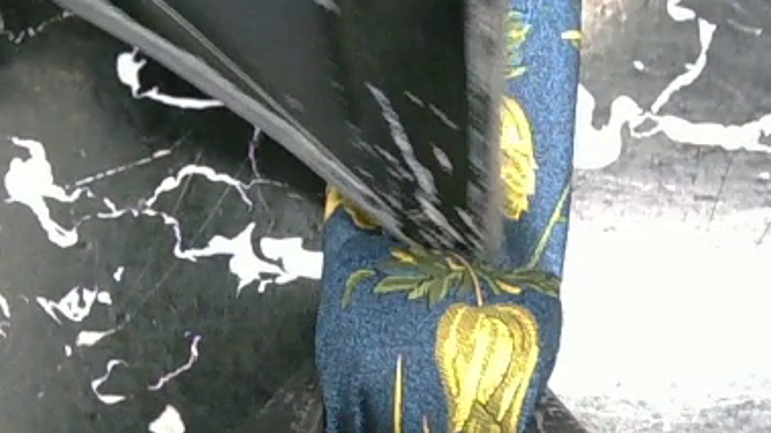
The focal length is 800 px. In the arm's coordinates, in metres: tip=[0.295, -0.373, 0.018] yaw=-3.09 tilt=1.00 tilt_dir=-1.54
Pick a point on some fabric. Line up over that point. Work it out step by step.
Fabric: at (436, 344)
Spot straight below the gripper: (432, 384)
Error right in the picture ~ 0.000 m
Error up in the picture ~ 0.005 m
Picture right, in the arm's axes = (cos(yaw), sin(yaw)) = (cos(-3.09), sin(-3.09)) = (-0.999, -0.052)
Picture up, in the arm's axes = (-sin(yaw), cos(yaw)) = (0.052, -0.999)
Move = error right * picture right + error up * picture up = 0.000 * (-0.999, -0.052) + 0.005 * (0.052, -0.999) = (0.000, -0.005) m
Goal = tip + move = (0.295, -0.373) + (0.000, -0.005) = (0.295, -0.378) m
Length of the move = sqrt(0.000**2 + (-0.005)**2) = 0.005 m
Lined up before moving (within 0.02 m)? 0.005 < 0.02, so yes
